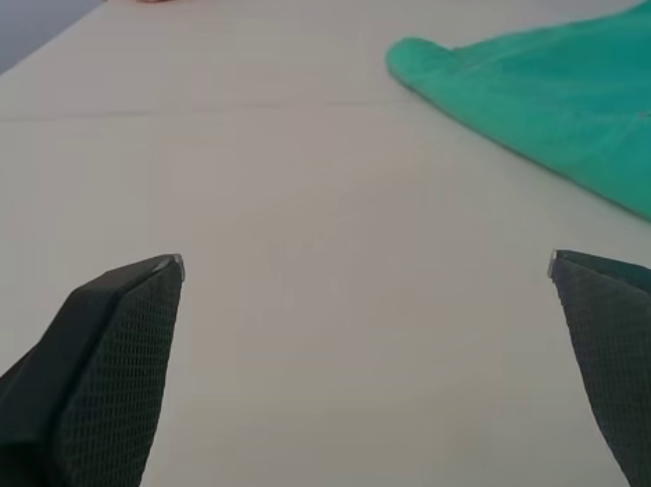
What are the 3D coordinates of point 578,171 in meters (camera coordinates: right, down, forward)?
(0.099, -0.028, 0.212)

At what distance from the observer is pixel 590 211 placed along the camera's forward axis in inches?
7.94

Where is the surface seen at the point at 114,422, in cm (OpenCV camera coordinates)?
(-2.7, 2.3, 7.1)

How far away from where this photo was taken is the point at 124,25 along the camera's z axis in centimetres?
46.0

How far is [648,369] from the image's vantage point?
72mm

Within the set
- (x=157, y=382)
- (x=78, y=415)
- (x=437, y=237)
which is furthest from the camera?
(x=437, y=237)

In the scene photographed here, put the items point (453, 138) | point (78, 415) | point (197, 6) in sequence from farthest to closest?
point (197, 6) > point (453, 138) > point (78, 415)

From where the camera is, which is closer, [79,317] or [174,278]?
[79,317]

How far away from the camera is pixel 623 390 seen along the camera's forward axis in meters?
0.08

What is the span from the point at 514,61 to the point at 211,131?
0.538 ft

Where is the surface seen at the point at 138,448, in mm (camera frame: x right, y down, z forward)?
(-27, 29, 79)

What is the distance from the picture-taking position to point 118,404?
7.2cm

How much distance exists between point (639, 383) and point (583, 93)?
0.22 metres

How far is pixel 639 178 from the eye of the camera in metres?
0.20

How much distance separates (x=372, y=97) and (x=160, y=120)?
11.9 centimetres

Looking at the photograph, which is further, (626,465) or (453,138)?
(453,138)

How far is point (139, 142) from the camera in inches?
11.31

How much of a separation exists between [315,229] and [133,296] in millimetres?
134

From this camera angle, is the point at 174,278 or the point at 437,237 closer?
the point at 174,278

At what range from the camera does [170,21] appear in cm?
45.2

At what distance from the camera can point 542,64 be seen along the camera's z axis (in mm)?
284

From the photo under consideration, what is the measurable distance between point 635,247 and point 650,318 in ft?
0.42

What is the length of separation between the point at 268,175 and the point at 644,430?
0.634 feet
